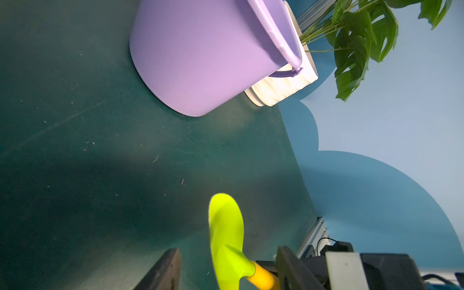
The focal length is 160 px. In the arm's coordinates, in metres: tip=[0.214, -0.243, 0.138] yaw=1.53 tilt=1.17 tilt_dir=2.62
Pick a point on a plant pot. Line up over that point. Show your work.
Plant pot: at (271, 90)
Spot straight below the gripper: (142, 247)
Error right in the picture: about 0.234 m
Error up in the picture: about 0.356 m
Picture right, in the arm's axes = (cos(yaw), sin(yaw)) = (cos(1.53), sin(1.53)) = (0.041, 0.999)
Picture up, in the arm's axes = (-sin(yaw), cos(yaw)) = (-0.999, 0.041)
Move = error right * picture right + error up * picture up = 0.234 * (0.041, 0.999) + 0.356 * (-0.999, 0.041) = (-0.346, 0.248) m
Goal = tip + move = (0.214, -0.243) + (-0.346, 0.248) = (-0.132, 0.005) m
Length of the move = sqrt((-0.346)^2 + 0.248^2) = 0.426 m
Lined up before the move (within 0.02 m)? 0.426 >= 0.02, so no
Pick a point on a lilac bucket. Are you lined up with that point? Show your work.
Lilac bucket: at (206, 46)
Spot straight below the gripper: (142, 247)
Error right in the picture: about -0.024 m (measured in the arm's xy plane; from this camera angle, the point appears right of the landing spot)
Error up in the picture: about 0.166 m
Picture right, in the arm's axes = (cos(yaw), sin(yaw)) = (cos(1.53), sin(1.53)) = (0.041, 0.999)
Picture up, in the arm's axes = (-sin(yaw), cos(yaw)) = (-0.999, 0.041)
Move = error right * picture right + error up * picture up = -0.024 * (0.041, 0.999) + 0.166 * (-0.999, 0.041) = (-0.167, -0.017) m
Goal = tip + move = (0.214, -0.243) + (-0.167, -0.017) = (0.047, -0.260) m
Length of the move = sqrt((-0.167)^2 + (-0.017)^2) = 0.168 m
Lined up (within 0.02 m)? 0.168 >= 0.02, so no
